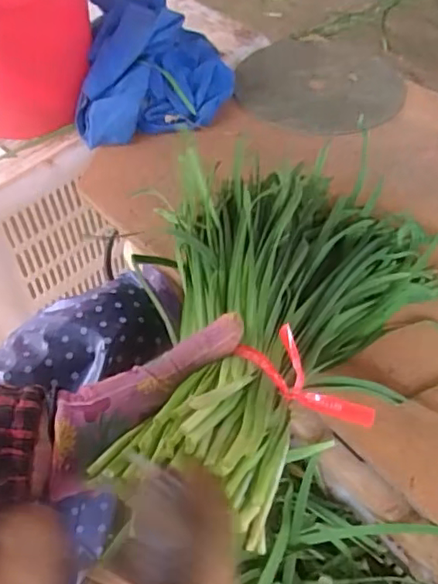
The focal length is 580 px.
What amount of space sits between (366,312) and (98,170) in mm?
350

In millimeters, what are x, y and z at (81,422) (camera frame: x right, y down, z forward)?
(-80, 76, 327)

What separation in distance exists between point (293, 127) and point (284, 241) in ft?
1.003

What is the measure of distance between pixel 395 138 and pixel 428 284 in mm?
230

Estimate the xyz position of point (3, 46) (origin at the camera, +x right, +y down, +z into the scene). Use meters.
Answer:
(-0.224, -0.253, 0.609)

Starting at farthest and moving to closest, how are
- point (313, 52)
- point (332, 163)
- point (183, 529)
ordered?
point (313, 52), point (332, 163), point (183, 529)

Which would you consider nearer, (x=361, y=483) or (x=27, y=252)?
(x=361, y=483)

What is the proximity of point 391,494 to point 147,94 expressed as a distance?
0.512 m

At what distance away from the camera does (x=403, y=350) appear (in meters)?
0.500

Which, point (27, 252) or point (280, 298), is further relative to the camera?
point (27, 252)

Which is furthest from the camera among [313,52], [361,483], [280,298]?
[313,52]

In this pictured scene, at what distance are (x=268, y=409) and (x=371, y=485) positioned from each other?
177 millimetres

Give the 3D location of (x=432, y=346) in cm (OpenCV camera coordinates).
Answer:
(18.2, 4.8, 50.3)

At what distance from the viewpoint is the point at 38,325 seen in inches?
17.69

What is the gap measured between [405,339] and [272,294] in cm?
16.5

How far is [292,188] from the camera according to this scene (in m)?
0.521

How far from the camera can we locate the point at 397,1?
72.33 inches

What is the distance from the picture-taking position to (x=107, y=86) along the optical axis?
27.25 inches

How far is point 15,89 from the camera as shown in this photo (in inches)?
25.54

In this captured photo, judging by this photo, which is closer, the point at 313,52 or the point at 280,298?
the point at 280,298

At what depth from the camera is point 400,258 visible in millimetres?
549

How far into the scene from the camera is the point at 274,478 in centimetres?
31.5

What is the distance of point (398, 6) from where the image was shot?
5.927 feet
